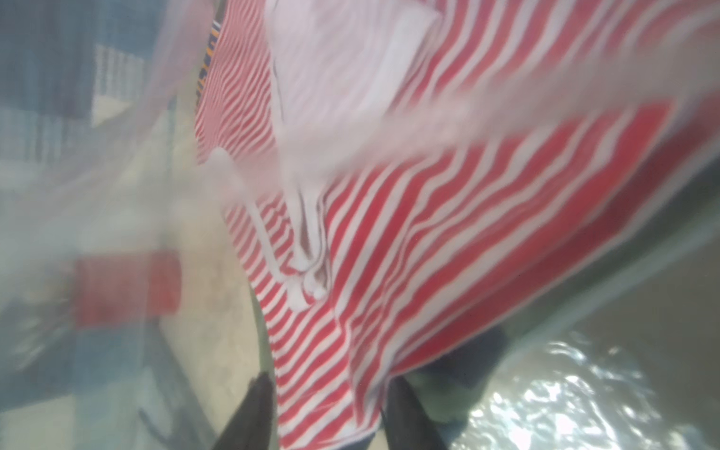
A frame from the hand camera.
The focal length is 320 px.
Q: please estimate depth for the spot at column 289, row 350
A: I'd say 15.9 cm.
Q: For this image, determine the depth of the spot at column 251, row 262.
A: The spot at column 251, row 262 sits about 19.3 cm away.
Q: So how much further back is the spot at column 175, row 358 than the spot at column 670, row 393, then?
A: The gap is 32.1 cm.
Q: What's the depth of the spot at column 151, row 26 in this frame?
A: Approximately 47.6 cm.
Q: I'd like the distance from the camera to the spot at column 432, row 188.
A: 12.1 cm from the camera.
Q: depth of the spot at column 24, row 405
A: Close to 45.4 cm.
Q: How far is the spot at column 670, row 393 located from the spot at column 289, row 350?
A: About 13.8 cm, straight-line.
